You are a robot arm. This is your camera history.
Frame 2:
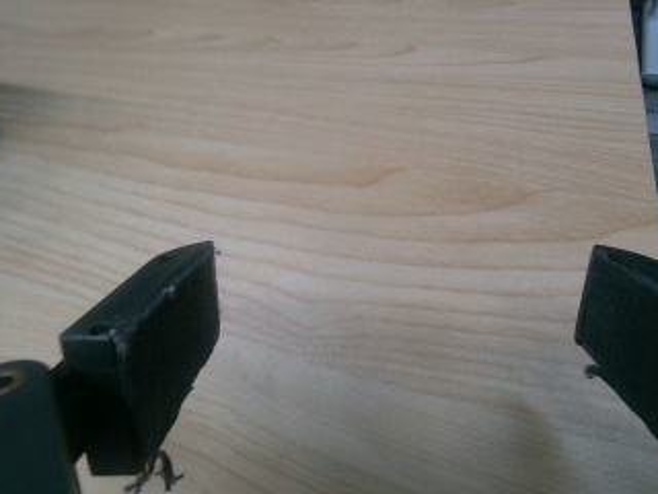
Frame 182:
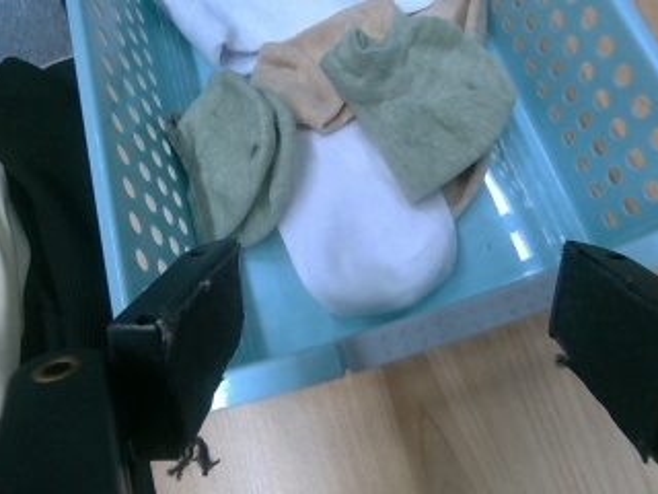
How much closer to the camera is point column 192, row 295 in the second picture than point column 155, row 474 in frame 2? 3.7 cm.
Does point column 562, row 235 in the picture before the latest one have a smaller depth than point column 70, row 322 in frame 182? Yes.
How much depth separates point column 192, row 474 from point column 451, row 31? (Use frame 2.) 13.1 cm.
